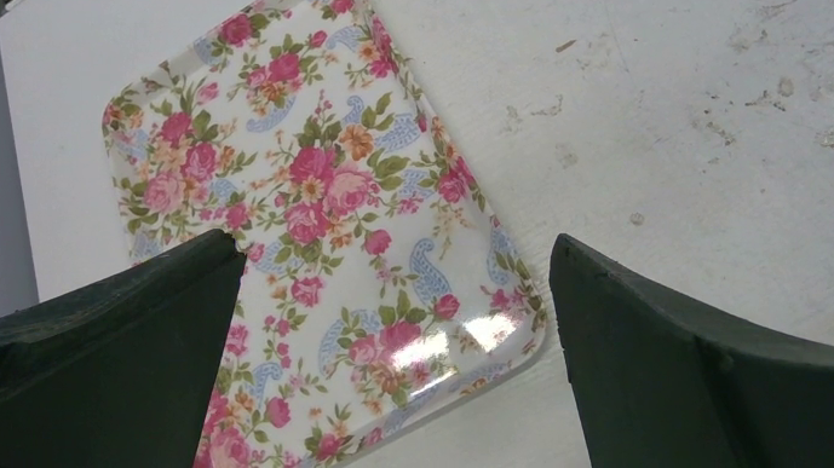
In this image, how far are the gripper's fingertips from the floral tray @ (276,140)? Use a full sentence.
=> The straight-line distance between the gripper tips and the floral tray @ (276,140) is 216 mm.
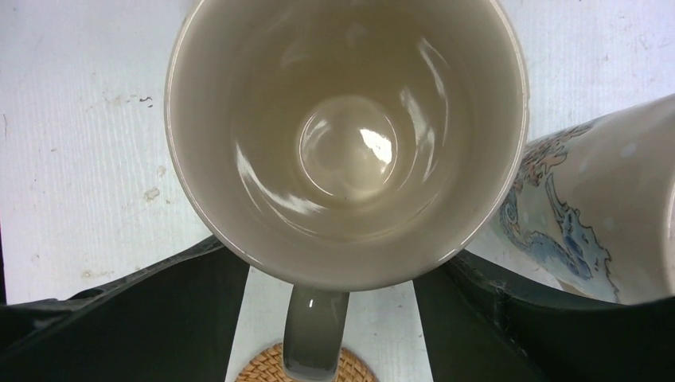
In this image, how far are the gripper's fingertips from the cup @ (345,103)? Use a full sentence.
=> The straight-line distance between the gripper tips and the cup @ (345,103) is 57 mm.
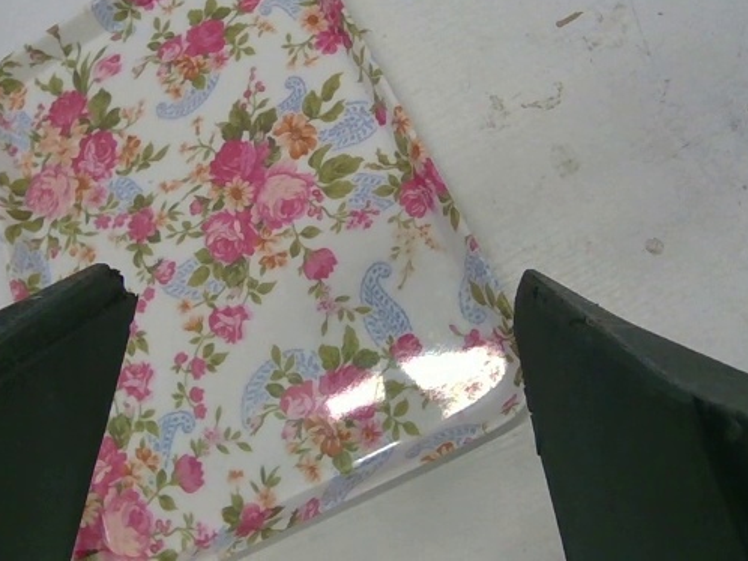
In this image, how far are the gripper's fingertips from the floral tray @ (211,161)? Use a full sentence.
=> The straight-line distance between the gripper tips and the floral tray @ (211,161) is 192 mm.
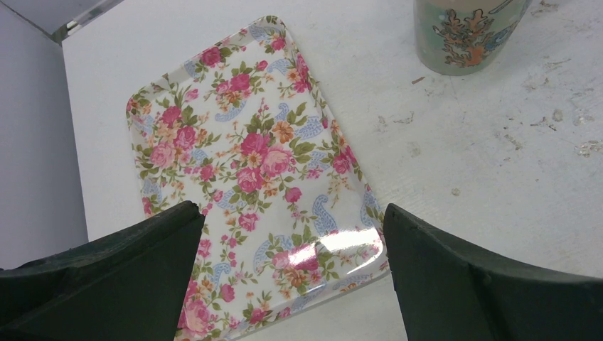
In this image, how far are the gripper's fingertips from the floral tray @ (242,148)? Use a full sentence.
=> The straight-line distance between the gripper tips and the floral tray @ (242,148) is 181 mm.
